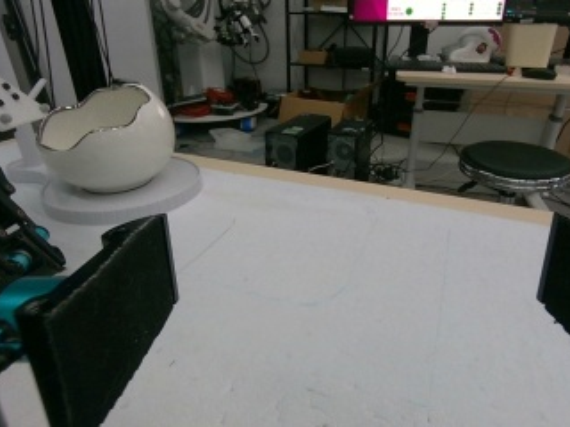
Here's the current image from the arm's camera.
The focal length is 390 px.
(1) narrower than 50 millimeters, the white egg-shaped bowl?
Solution: No.
